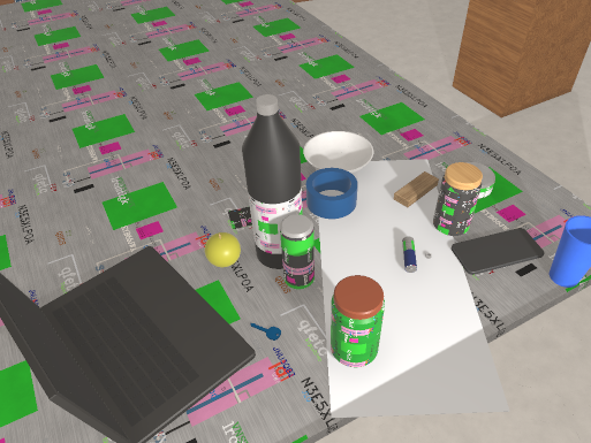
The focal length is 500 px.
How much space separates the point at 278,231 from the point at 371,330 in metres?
0.239

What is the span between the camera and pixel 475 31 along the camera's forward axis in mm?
2327

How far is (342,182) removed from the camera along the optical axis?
39.96 inches

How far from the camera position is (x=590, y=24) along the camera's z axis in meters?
2.255

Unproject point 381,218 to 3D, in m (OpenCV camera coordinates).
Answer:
(0.169, -0.007, 0.973)

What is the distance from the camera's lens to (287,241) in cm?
77.1

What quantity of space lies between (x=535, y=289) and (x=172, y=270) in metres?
0.625

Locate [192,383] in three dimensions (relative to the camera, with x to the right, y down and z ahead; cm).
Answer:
(-14.9, 23.6, 71.9)

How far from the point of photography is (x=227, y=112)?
1275mm

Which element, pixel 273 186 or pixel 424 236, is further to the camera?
pixel 424 236

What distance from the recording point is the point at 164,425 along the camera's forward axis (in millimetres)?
679

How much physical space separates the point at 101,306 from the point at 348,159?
1.934 feet

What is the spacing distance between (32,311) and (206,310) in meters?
0.255

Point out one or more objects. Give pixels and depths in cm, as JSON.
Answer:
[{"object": "bottle", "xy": [271, 178], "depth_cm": 74.6}, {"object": "cup", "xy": [577, 252], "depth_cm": 76.9}, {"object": "phone", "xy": [497, 251], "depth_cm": 88.6}]

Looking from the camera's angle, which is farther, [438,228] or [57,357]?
[438,228]

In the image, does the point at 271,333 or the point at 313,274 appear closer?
the point at 271,333

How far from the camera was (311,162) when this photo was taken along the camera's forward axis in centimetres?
107.6

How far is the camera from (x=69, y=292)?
85.2 cm
